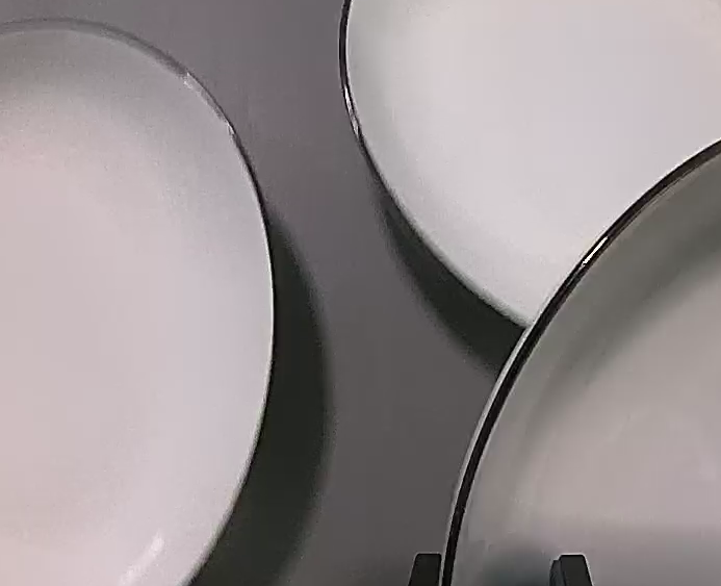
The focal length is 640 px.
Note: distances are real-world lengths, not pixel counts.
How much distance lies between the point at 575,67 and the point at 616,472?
0.13m

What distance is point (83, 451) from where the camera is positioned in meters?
0.15

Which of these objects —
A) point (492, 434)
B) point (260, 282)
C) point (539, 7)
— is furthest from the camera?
point (539, 7)

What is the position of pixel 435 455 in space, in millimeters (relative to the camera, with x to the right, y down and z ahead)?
(20, 43, 166)

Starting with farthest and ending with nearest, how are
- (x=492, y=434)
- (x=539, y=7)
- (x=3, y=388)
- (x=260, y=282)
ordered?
1. (x=539, y=7)
2. (x=3, y=388)
3. (x=260, y=282)
4. (x=492, y=434)

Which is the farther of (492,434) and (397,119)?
(397,119)

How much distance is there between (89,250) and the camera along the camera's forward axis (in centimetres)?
16.0

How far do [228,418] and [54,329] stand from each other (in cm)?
6.2

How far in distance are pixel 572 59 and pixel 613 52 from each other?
15mm

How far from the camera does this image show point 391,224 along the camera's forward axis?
0.578 feet

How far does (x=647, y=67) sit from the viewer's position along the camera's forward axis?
18.0 centimetres

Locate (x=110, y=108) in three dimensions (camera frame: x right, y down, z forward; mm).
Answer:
(-65, -48, 150)

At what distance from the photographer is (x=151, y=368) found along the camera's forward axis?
15.4 cm

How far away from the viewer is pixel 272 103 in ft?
0.60

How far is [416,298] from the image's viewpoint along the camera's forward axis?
0.17 meters

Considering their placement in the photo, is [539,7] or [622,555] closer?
[622,555]

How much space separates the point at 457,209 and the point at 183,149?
69 millimetres

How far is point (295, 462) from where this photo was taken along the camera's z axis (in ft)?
0.54

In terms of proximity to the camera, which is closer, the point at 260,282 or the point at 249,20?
the point at 260,282

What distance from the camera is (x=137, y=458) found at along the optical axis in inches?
5.89

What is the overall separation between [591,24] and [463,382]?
0.12 metres

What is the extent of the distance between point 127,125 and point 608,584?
0.494ft

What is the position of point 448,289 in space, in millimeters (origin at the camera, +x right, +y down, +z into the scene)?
(24, -1, 174)
